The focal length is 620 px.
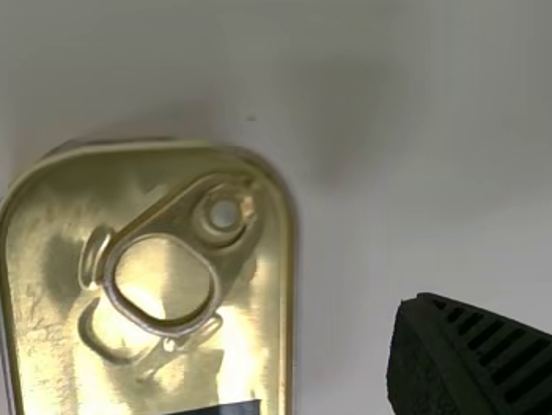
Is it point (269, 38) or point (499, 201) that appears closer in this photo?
point (269, 38)

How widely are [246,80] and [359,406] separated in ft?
0.320

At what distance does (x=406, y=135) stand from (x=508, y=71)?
31 millimetres

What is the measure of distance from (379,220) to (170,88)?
6.4 centimetres

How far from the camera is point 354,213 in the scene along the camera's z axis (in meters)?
0.163

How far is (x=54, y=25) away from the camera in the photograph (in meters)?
0.131

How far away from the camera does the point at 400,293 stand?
173 mm

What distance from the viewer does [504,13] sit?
0.164m

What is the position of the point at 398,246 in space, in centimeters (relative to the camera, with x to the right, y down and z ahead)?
(3.3, 1.1, 16.9)

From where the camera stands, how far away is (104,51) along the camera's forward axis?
13.5cm

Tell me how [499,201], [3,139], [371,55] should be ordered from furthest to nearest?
[499,201] → [371,55] → [3,139]

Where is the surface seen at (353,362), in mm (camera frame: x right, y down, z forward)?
(22, 44, 173)

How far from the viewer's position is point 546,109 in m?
0.173

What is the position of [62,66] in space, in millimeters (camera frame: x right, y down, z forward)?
(-47, -31, 133)

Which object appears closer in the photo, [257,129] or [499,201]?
[257,129]

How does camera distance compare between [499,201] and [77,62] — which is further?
[499,201]

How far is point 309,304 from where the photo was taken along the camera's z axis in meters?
0.164

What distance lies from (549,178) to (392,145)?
0.049 metres

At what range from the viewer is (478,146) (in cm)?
17.0

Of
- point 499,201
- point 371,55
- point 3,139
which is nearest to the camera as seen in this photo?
point 3,139

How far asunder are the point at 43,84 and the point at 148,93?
2.3cm

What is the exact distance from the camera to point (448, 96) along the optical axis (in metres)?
0.164

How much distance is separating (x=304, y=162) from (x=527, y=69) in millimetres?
64
